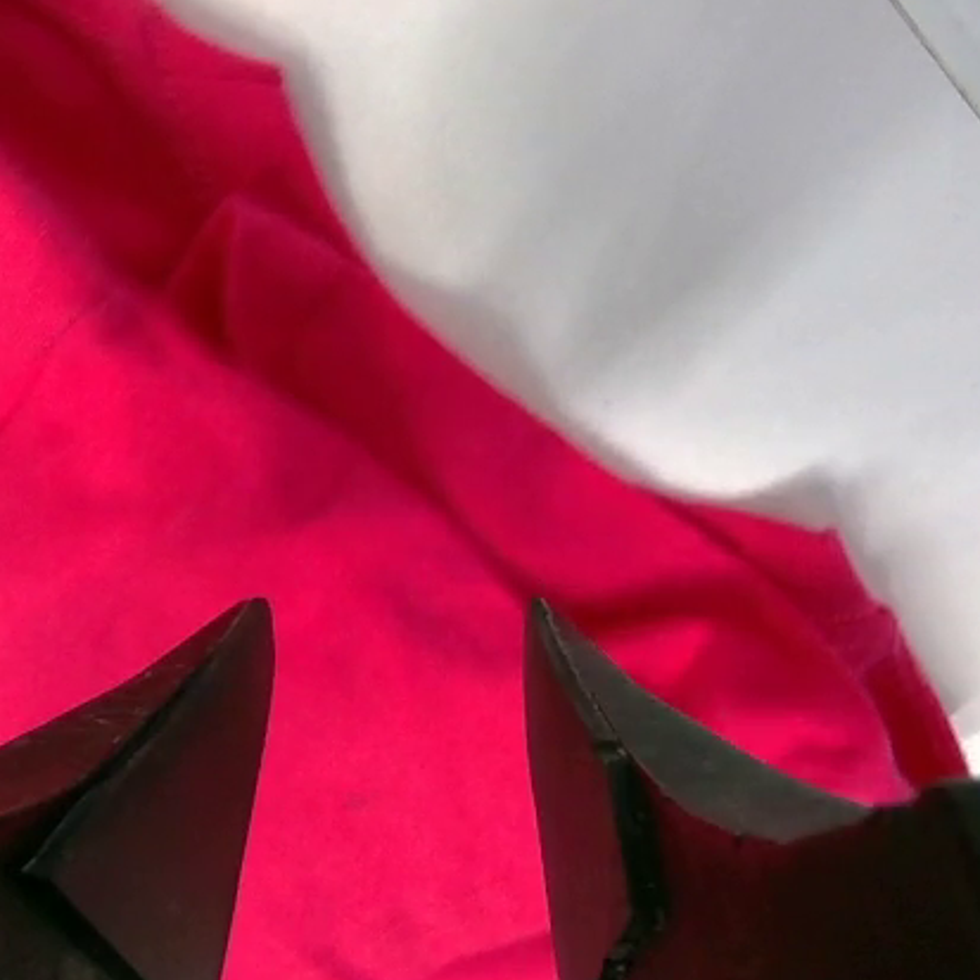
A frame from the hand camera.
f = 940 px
the red t-shirt near <55, 418> left or right of hand - Left.
gripper advance to level with the red t-shirt near <55, 418> - 42 mm.
